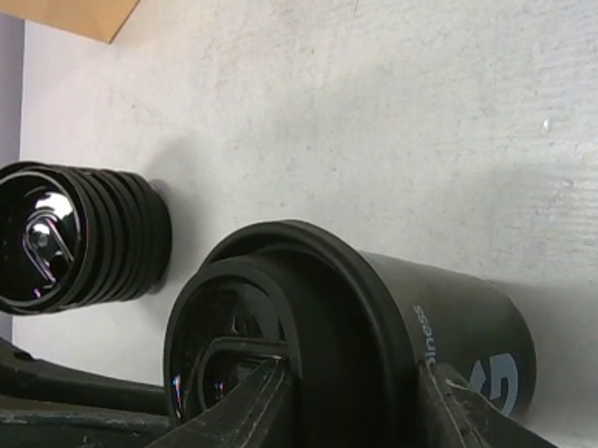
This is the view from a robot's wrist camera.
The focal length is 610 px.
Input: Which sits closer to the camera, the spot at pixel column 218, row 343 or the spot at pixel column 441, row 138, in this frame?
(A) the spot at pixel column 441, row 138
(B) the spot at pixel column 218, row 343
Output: (B)
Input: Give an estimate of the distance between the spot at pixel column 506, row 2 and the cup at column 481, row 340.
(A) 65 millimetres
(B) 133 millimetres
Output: (B)
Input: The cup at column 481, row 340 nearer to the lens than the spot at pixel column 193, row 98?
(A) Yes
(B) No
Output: (A)
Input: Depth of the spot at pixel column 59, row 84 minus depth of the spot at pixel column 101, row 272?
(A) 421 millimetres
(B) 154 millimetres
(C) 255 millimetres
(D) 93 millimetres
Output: (C)
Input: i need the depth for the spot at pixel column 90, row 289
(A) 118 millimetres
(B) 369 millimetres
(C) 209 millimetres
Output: (B)
